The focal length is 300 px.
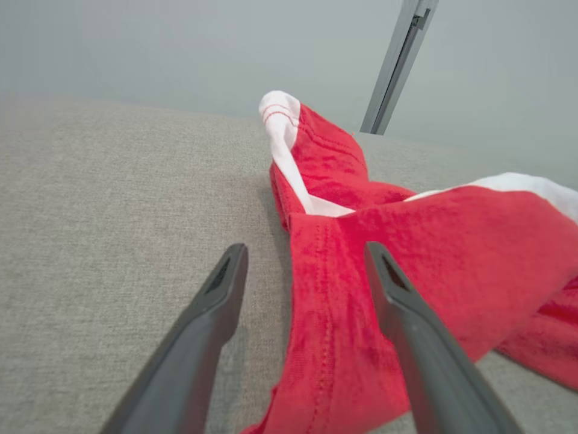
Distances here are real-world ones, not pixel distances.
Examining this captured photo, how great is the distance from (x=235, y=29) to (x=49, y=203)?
479 mm

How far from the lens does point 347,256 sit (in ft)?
0.421

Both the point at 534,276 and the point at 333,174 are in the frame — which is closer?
the point at 534,276

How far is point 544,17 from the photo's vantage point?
21.52 inches

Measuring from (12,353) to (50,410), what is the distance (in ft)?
0.099

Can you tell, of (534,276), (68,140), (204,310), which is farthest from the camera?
(68,140)

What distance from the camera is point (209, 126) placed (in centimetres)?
29.8

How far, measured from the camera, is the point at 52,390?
0.108 metres

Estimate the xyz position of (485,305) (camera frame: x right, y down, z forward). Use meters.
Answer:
(0.083, 0.038, 0.115)

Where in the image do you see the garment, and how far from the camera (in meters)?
(440, 240), 0.128 meters

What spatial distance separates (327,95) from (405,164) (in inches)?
14.65

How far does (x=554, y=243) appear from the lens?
0.126 metres

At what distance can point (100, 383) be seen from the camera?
0.112 meters

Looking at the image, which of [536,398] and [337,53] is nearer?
[536,398]

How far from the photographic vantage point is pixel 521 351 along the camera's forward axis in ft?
0.460

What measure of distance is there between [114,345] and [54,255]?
0.203 feet

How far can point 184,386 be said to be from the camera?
61 millimetres

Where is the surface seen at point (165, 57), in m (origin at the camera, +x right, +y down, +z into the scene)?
(-0.220, -0.285, 0.550)
